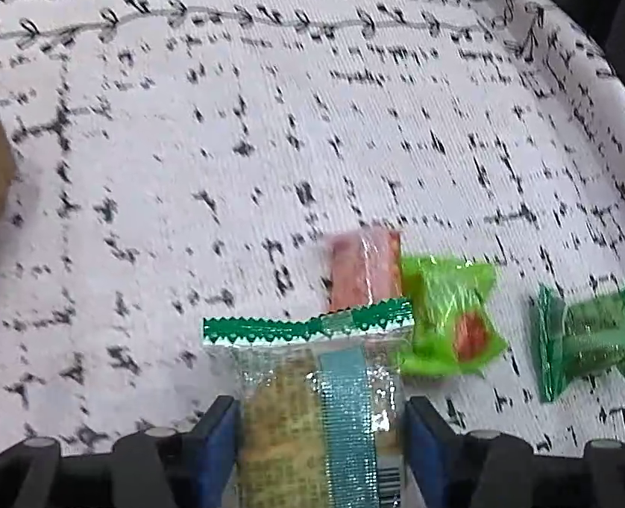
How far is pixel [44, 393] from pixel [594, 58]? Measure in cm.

~32.2 centimetres

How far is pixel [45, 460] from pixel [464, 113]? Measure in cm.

~26.4 centimetres

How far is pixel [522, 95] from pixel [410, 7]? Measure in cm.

~8.5 centimetres

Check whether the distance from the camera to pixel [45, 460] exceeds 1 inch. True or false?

True

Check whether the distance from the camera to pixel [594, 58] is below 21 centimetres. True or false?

False

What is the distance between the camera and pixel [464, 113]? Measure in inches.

Pixel [464, 113] sits about 11.2 inches away.

